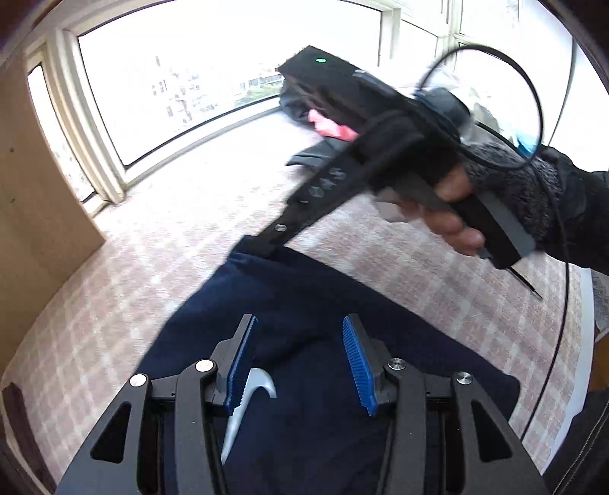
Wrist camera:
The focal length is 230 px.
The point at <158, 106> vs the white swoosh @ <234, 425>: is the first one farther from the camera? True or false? true
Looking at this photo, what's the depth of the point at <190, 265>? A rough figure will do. 0.22 m
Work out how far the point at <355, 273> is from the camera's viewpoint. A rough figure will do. 0.21 m
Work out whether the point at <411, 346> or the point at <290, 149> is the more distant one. the point at <290, 149>
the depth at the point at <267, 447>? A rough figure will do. 0.12 m
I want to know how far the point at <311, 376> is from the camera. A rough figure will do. 0.15 m
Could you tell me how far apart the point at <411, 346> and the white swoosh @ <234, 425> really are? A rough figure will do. 0.14 m
